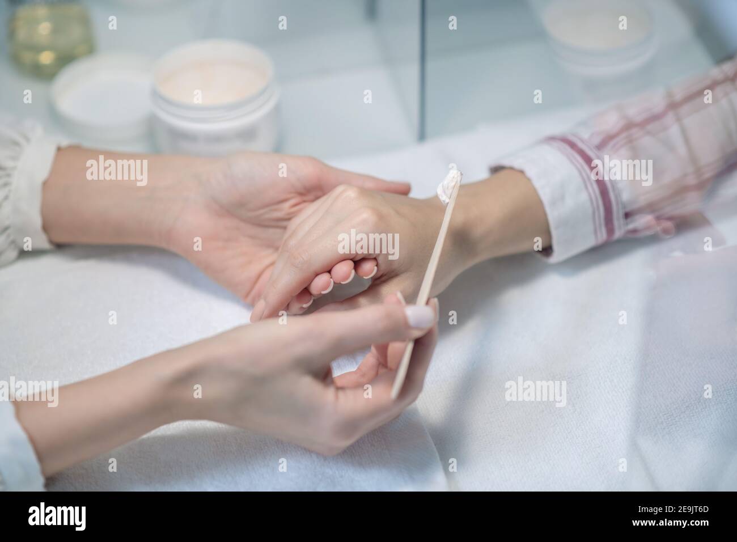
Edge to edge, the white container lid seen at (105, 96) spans 3.3 in.
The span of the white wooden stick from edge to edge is 0.2 in.
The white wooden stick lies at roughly 23.7 in from the camera.
